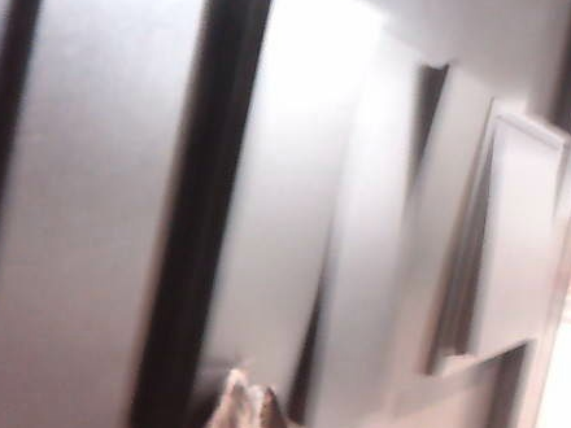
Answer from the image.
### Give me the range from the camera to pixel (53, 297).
Approximately 0.082 m.

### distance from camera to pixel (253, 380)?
Approximately 0.106 m.

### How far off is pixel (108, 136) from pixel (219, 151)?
Approximately 0.018 m.

